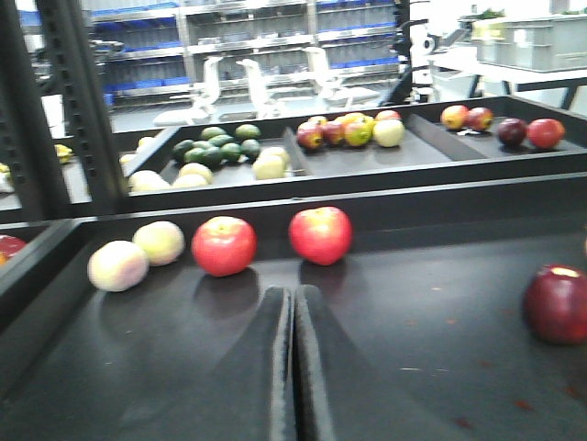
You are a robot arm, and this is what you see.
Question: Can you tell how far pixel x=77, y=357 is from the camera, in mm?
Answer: The camera is 573 mm from pixel x=77, y=357.

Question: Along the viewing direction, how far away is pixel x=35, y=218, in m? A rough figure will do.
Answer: Roughly 0.87 m.

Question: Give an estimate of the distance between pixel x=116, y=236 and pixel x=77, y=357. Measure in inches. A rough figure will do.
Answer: Straight line: 12 in.

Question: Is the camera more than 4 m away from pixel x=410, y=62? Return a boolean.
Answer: False

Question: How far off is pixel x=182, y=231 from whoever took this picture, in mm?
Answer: About 830 mm.

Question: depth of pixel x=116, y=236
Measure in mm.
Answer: It's 842 mm away.

